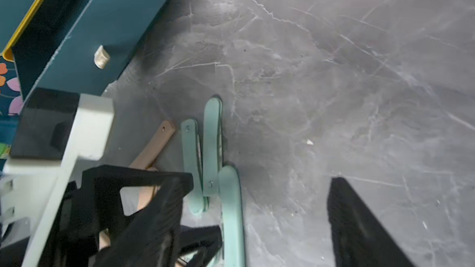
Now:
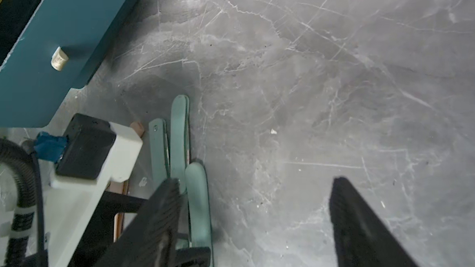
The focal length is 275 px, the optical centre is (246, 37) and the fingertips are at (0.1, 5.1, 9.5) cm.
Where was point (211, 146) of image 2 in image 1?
[244, 151]
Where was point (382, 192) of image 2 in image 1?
[423, 213]
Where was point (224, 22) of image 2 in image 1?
[258, 28]
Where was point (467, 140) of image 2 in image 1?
out of view
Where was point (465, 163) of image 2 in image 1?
out of view
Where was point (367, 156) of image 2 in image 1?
[409, 175]
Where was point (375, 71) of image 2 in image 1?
[419, 90]
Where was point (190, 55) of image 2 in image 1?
[223, 59]
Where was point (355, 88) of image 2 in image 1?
[397, 106]
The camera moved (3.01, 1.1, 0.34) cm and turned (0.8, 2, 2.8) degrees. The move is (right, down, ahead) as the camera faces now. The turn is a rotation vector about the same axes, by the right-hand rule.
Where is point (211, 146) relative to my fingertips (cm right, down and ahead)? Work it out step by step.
In image 1: (244, 151)
Lens distortion: small
Without the rotation = (244, 151) rotated by (-0.8, -2, -2.8) degrees = (240, 156)
Disparity in x = 240 - 211 = 29 px
Pixels from centre = 240 - 246 = -6 px
Depth = (focal length * move right - pixels from centre * move ahead) / disparity = (275 * 3.01 - (-6) * 0.34) / 29 = (827.75 - (-2.04)) / 29 = 829.79 / 29 = 28.6 cm
Right of the camera ≈ -3.6 cm
Down from the camera ≈ 10.7 cm
Offset = (right, down, depth) - fingertips = (-3.6, 10.7, 28.6) - (0.1, 5.1, 9.5) = (-3.7, 5.6, 19.1) cm
Would the fingertips close on that exact spot? no
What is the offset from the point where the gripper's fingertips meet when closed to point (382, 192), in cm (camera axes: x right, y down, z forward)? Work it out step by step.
In image 1: (423, 213)
Lens distortion: small
Without the rotation = (423, 213) rotated by (-0.8, -2, -2.8) degrees = (419, 206)
Disparity in x = 419 - 382 = 37 px
Pixels from centre = 419 - 246 = 173 px
Depth = (focal length * move right - pixels from centre * move ahead) / disparity = (275 * 3.01 - 173 * 0.34) / 37 = (827.75 - 58.82) / 37 = 768.93 / 37 = 20.8 cm
Right of the camera ≈ 10.3 cm
Down from the camera ≈ 11.0 cm
Offset = (right, down, depth) - fingertips = (10.3, 11.0, 20.8) - (0.1, 5.1, 9.5) = (10.2, 5.9, 11.3) cm
Would the fingertips close on that exact spot? no
